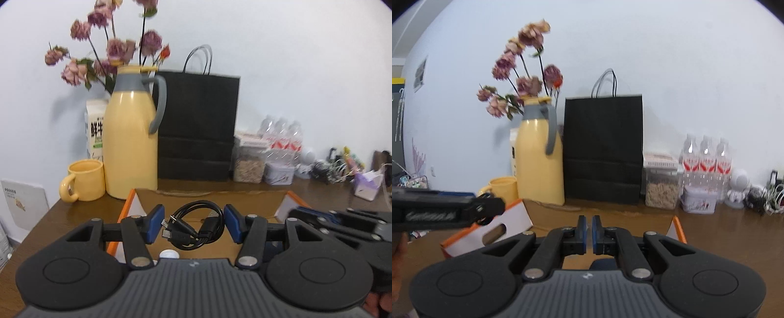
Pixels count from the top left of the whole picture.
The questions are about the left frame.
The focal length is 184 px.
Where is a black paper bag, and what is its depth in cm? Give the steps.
Position in the image: (198, 122)
Opposite edges: (192, 180), (198, 73)
Apparent size = sqrt((198 - 192)^2 + (180 - 73)^2) = 107 px
Physical size ≈ 32.2 cm
Distance = focal length * physical size / apparent size = 184 * 32.2 / 107 = 55.4 cm
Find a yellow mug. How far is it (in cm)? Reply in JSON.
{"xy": [84, 181], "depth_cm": 36.3}
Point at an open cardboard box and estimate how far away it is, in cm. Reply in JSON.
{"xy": [147, 196], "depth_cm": 33.1}
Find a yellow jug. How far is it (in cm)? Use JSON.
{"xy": [129, 137], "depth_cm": 37.4}
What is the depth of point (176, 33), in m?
0.520
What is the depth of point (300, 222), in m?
0.087
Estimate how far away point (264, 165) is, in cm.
56.3
